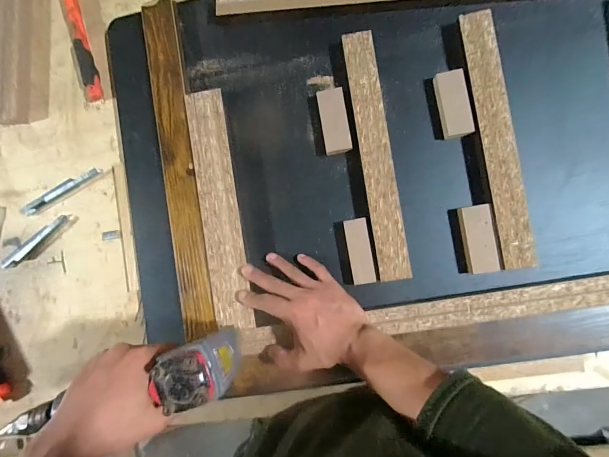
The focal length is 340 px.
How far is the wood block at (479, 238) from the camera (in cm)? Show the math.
Edges: (472, 205), (485, 273)
Actual size ≈ 8.2 cm
Size in the image = √((485 − 472)² + (273 − 205)²) = 69 px
Distance = focal length × actual size ÷ size in the image = 340 × 8.2 ÷ 69 = 40.4 cm
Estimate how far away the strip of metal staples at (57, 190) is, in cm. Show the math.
Edges: (23, 214), (100, 168)
Actual size ≈ 12.8 cm
Size in the image = √((100 − 23)² + (214 − 168)²) = 90 px
Distance = focal length × actual size ÷ size in the image = 340 × 12.8 ÷ 90 = 48.4 cm
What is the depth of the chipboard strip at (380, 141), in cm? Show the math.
Edges: (356, 32), (397, 280)
Actual size ≈ 31.1 cm
Size in the image = √((397 − 356)² + (280 − 32)²) = 251 px
Distance = focal length × actual size ÷ size in the image = 340 × 31.1 ÷ 251 = 42.1 cm
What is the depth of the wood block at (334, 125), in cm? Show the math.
Edges: (328, 89), (340, 153)
Actual size ≈ 8.3 cm
Size in the image = √((340 − 328)² + (153 − 89)²) = 65 px
Distance = focal length × actual size ÷ size in the image = 340 × 8.3 ÷ 65 = 43.4 cm
